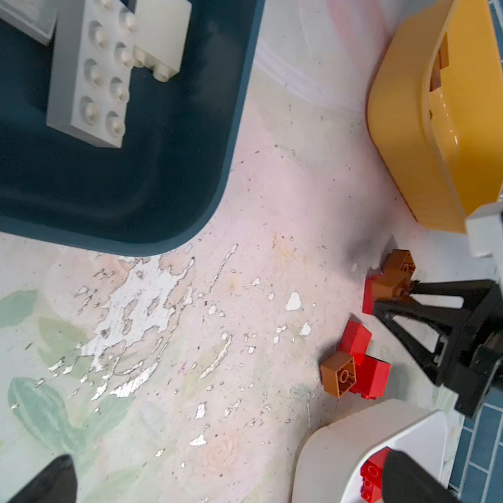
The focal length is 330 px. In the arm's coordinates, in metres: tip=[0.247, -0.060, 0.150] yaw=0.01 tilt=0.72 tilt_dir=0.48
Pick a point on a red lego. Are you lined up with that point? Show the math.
Red lego: pixel (355, 339)
Where the gripper would land if it went straight down: (92, 327)
Gap right in the image ≈ 0.266 m
Gap up in the image ≈ -0.066 m
Image right, in the arm's axes = (cos(yaw), sin(yaw)) = (cos(0.01), sin(0.01)) = (1.000, 0.010)
Image up, in the arm's axes = (-sin(yaw), cos(yaw)) = (-0.010, 1.000)
Move = gap right × image right + gap up × image up = 0.266 × (1.000, 0.010) + (-0.066) × (-0.010, 1.000) = (0.267, -0.063) m
Target = tip + move = (0.247, -0.060) + (0.267, -0.063) = (0.514, -0.123) m
Distance to move = √(0.267² + (-0.063)²) = 0.274 m
Lined up (within 0.02 m)? 0.274 ≥ 0.02, so no
